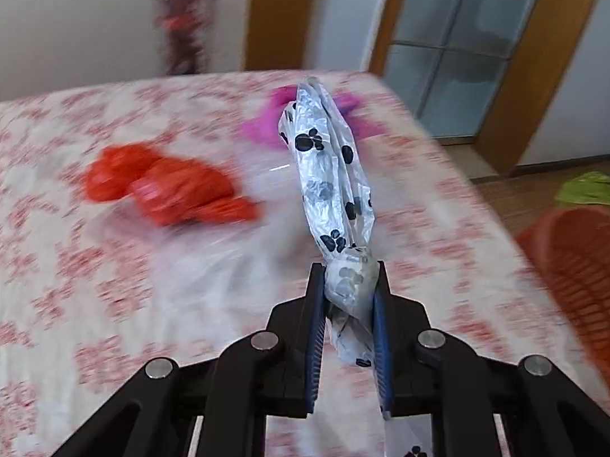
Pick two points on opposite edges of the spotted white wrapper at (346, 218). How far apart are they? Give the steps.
Physical size ≈ 2.3 cm
Edges: (309, 228), (373, 212)
Apparent size = √((373 - 309)² + (228 - 212)²) = 66 px
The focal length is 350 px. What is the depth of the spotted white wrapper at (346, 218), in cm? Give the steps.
Distance = focal length × physical size / apparent size = 350 × 2.3 / 66 = 12.2 cm
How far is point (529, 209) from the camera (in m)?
1.640
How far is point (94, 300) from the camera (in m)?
0.179
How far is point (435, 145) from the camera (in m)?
0.410
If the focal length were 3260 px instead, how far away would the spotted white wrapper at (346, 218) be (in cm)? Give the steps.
Distance = focal length × physical size / apparent size = 3260 × 2.3 / 66 = 113.6 cm
